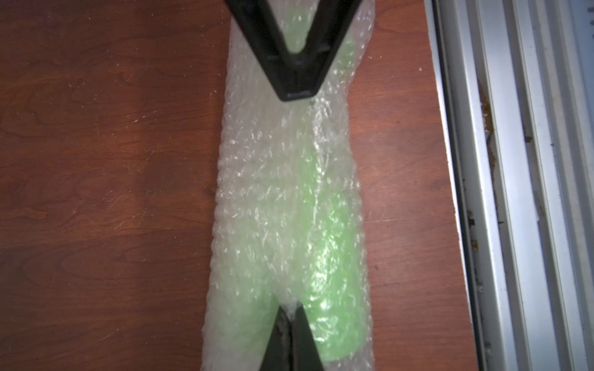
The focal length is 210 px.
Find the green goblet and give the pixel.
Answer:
(334,272)

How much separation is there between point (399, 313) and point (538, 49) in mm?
237

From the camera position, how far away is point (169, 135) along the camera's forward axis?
184 mm

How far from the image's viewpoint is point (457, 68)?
0.182 metres

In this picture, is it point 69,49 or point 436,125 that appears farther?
point 69,49

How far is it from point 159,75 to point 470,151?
282 mm

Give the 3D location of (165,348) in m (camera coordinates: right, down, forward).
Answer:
(-0.106, 0.123, 0.171)

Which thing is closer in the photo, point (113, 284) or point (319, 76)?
point (319, 76)

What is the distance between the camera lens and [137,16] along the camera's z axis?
0.195 m

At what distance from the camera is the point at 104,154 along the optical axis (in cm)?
18.7

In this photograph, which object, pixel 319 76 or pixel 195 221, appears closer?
pixel 319 76

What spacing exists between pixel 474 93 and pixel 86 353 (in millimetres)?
392

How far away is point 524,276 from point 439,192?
89mm

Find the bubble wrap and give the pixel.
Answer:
[273, 161]

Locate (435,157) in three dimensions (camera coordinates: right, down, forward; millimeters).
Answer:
(117, -25, 172)

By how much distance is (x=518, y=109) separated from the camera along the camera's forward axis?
17.3 centimetres

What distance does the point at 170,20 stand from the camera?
0.192 meters

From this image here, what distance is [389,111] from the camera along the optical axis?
0.176 m

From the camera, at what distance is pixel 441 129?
0.173 m
